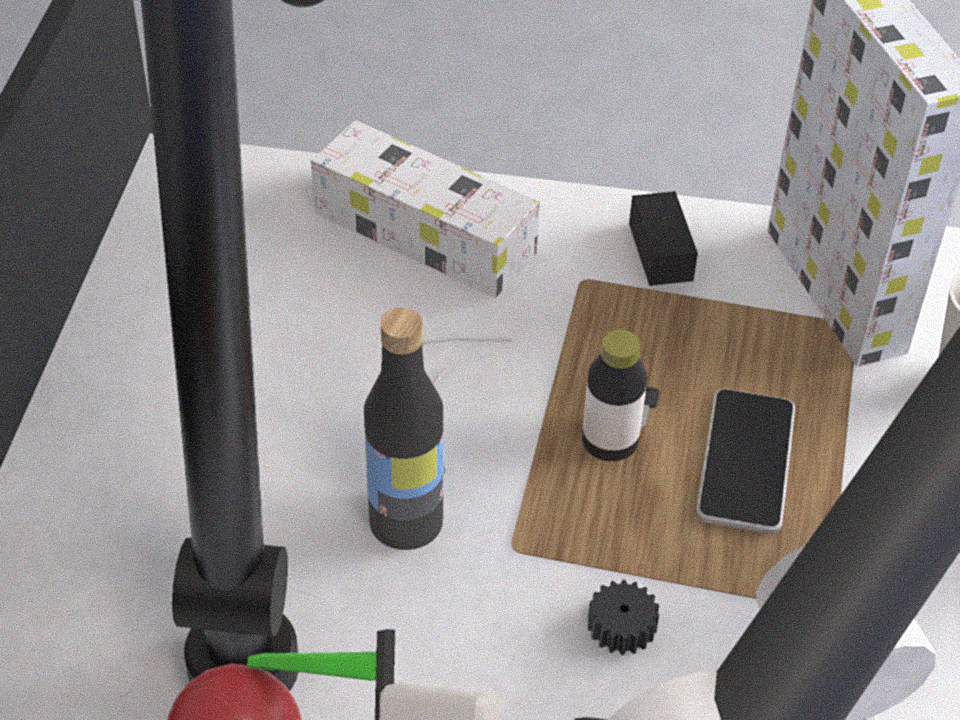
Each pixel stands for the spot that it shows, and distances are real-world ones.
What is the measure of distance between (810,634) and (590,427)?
1.959 feet

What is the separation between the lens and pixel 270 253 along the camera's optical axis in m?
1.579

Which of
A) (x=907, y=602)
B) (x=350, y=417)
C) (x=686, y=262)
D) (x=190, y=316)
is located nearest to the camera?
(x=907, y=602)

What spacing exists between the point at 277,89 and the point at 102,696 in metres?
1.608

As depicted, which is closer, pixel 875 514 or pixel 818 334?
pixel 875 514

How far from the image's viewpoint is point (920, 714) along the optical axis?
125.9cm

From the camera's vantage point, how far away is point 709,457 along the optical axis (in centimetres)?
141.0

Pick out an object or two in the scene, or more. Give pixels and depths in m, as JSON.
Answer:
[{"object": "box", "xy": [425, 208], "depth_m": 1.525}, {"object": "bottle", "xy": [614, 398], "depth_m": 1.357}]

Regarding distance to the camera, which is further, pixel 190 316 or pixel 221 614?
pixel 221 614

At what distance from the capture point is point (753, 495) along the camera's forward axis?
1383mm

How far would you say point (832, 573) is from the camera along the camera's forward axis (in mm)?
818

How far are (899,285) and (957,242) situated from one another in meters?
0.208

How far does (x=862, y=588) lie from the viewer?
0.812 m

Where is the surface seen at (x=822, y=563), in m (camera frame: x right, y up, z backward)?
(0.166, -0.099, -0.824)

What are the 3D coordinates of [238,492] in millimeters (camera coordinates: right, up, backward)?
(-158, -87, -1114)

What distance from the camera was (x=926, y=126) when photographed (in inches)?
50.97

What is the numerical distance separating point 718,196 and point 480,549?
1.319 meters

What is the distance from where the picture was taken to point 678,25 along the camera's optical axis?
2.847 meters
